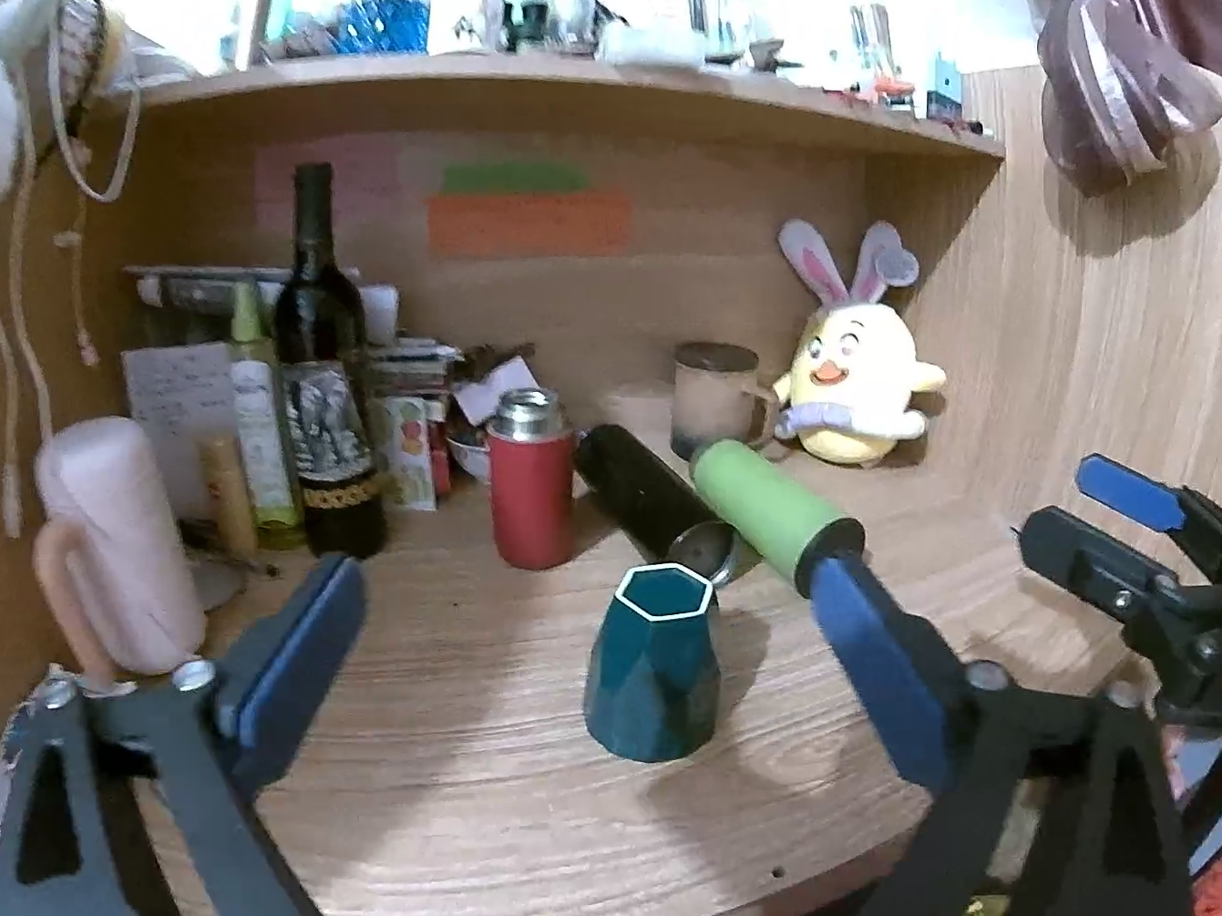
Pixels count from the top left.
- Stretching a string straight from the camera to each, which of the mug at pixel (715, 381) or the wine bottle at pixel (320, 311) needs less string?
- The wine bottle
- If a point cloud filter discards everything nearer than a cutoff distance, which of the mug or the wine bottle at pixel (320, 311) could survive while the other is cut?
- The mug
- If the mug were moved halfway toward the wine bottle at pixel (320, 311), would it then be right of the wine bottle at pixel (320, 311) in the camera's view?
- Yes
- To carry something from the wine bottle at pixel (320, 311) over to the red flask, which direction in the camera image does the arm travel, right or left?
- Right
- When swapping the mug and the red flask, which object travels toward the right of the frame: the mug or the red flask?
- The red flask
